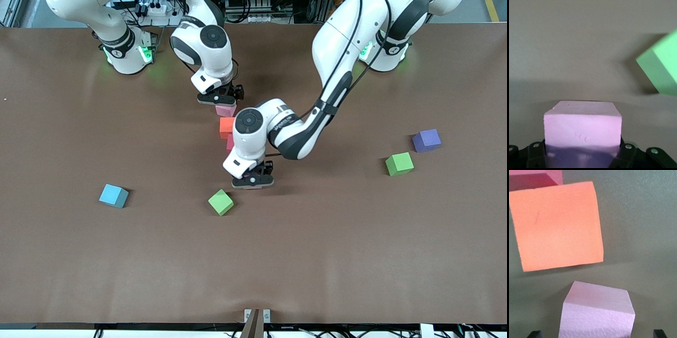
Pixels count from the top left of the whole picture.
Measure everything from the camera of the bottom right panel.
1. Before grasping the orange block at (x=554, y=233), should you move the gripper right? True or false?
false
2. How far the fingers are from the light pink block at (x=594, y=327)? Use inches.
0.6
